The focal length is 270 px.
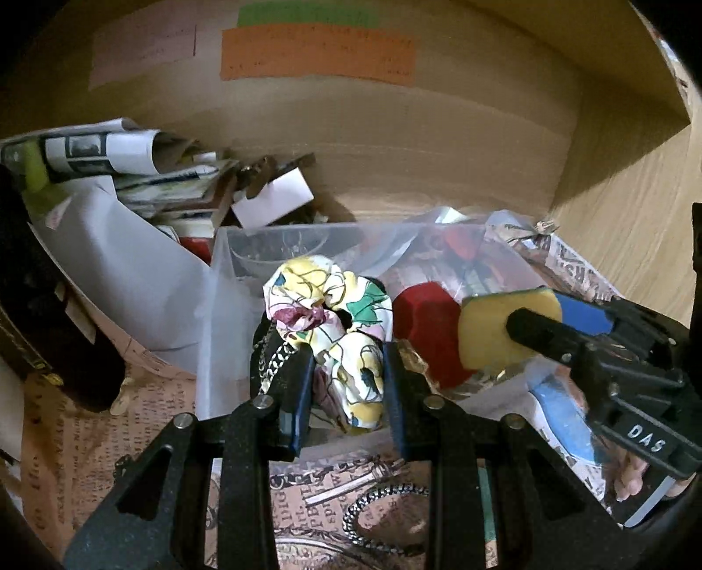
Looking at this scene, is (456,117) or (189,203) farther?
(456,117)

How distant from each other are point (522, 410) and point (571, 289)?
253mm

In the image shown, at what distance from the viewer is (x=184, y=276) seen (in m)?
0.187

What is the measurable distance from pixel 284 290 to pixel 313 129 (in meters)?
0.215

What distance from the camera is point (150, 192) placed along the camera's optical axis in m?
0.148

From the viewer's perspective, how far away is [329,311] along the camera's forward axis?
11.9 centimetres

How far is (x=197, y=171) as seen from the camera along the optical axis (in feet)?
0.563

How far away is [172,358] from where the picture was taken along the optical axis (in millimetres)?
168

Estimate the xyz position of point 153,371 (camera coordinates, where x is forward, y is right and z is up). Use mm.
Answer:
(152, -145, -64)

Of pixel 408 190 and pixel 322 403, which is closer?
pixel 322 403

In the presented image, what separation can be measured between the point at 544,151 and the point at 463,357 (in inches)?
15.08

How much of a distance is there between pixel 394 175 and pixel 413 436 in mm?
304

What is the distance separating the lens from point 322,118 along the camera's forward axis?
0.813 ft

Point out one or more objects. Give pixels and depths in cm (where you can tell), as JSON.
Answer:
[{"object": "clear bin", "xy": [245, 245]}, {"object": "floral scrunchie", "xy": [333, 324], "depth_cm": 11.6}]

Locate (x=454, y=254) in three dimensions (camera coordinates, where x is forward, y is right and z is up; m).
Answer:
(0.287, 0.117, 0.034)

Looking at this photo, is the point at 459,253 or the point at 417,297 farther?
the point at 459,253

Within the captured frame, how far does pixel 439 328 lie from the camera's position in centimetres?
16.4

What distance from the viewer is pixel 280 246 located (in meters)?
0.212
